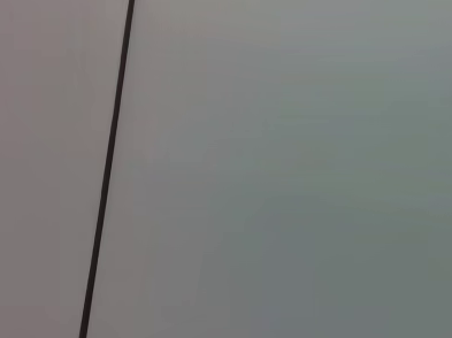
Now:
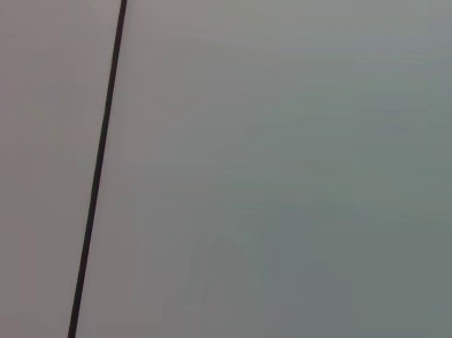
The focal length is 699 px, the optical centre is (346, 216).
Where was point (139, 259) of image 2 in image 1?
[149, 256]
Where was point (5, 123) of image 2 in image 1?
[15, 122]
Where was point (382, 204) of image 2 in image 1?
[390, 200]
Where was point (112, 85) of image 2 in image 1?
[120, 83]
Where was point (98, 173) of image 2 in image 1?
[107, 170]
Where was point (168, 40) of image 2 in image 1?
[176, 39]
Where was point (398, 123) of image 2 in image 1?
[405, 120]
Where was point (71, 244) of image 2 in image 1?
[82, 241]
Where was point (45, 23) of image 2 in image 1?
[53, 22]
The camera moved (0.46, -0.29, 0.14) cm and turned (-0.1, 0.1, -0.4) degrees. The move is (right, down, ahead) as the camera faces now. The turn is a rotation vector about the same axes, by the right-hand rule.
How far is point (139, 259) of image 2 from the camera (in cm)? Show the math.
Match in image 1: (149, 256)
Lens distortion: small
Corrected for the turn = (149, 256) rotated by (0.1, -0.1, 0.4) degrees = (147, 253)
Disparity in x = 147 - 139 = 8 px, too small to triangulate
Estimated depth ≈ 40.1 cm
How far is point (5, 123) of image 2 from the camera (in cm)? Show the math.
Match in image 1: (15, 122)
Lens distortion: small
Corrected for the turn = (15, 122) rotated by (0.1, -0.1, 0.4) degrees = (14, 118)
Disparity in x = 14 - 5 = 9 px, too small to triangulate
Estimated depth ≈ 40.5 cm
